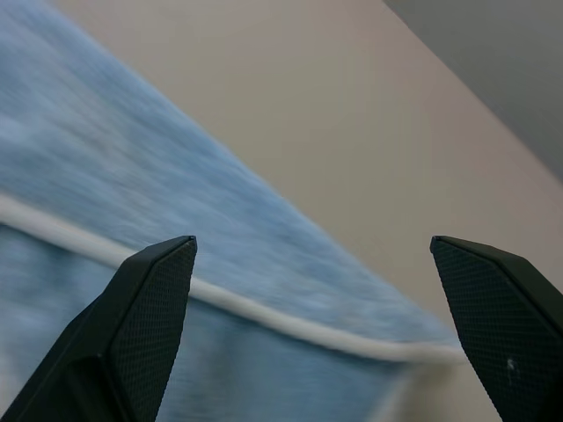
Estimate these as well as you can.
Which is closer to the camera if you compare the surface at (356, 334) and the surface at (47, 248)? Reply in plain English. It's the surface at (47, 248).
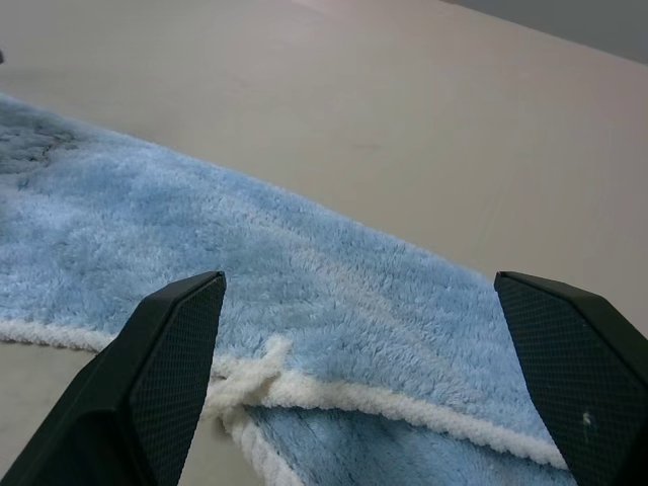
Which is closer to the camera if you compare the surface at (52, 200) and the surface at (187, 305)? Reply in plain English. It's the surface at (187, 305).
